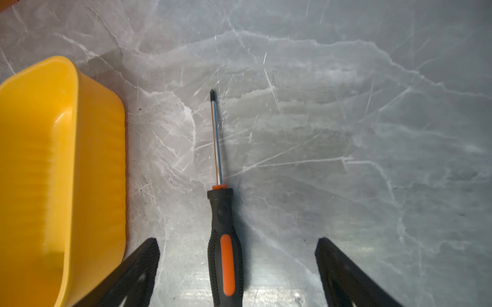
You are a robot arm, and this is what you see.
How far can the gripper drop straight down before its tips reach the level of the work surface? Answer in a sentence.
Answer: The tool tip's height over the work surface is 2.9 inches.
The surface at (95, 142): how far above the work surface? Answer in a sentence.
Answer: Relative to the work surface, the height of the surface at (95, 142) is 1.8 inches.
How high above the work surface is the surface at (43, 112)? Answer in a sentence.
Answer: Relative to the work surface, the height of the surface at (43, 112) is 1.0 inches.
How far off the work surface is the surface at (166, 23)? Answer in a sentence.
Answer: The surface at (166, 23) is 0.0 inches above the work surface.
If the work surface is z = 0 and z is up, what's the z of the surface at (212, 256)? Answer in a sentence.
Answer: Relative to the work surface, the height of the surface at (212, 256) is 1.0 inches.
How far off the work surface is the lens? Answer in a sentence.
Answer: The camera is 6.7 inches above the work surface.
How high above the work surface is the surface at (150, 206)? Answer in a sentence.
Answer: Relative to the work surface, the height of the surface at (150, 206) is 0.0 inches.
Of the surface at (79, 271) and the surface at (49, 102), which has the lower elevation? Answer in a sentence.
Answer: The one that's lower is the surface at (49, 102).
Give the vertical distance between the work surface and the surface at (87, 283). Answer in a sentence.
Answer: Measured up from the work surface, the surface at (87, 283) is at 1.9 inches.
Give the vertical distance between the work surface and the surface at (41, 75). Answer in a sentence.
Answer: The surface at (41, 75) is 2.3 inches above the work surface.
